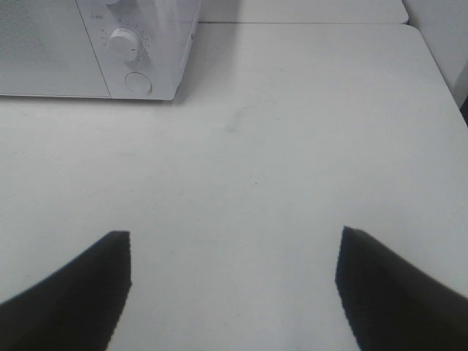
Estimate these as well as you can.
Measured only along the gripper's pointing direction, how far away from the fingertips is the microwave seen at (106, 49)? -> Something like 392 millimetres.
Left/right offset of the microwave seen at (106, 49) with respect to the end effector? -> Around 155 millimetres left.
